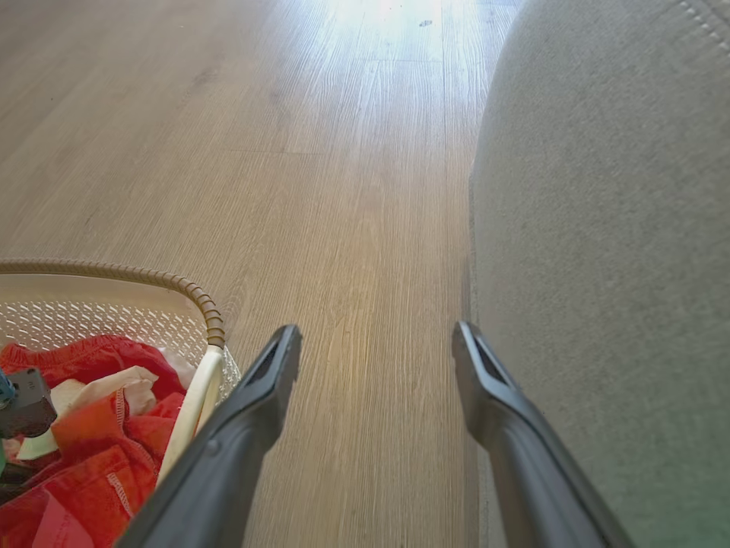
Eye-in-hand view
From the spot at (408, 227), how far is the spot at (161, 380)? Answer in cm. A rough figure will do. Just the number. 33
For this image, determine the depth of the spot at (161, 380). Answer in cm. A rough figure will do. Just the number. 35
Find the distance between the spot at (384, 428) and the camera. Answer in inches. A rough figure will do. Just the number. 14
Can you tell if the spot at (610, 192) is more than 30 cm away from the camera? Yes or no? No.
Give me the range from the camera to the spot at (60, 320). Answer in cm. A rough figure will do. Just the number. 31
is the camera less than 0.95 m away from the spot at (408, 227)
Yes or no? Yes.
